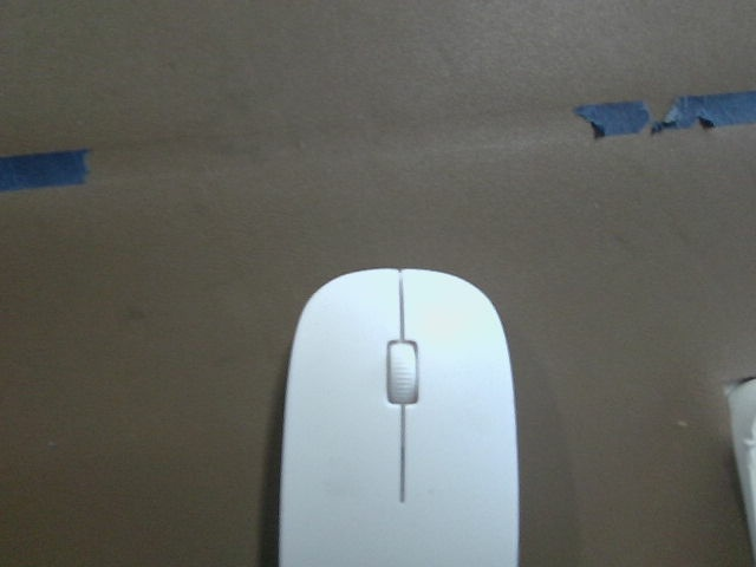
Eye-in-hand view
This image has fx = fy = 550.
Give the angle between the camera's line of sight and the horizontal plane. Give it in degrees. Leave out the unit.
85
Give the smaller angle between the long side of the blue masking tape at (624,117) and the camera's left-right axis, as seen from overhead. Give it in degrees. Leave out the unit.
1
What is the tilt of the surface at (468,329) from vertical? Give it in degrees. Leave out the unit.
69
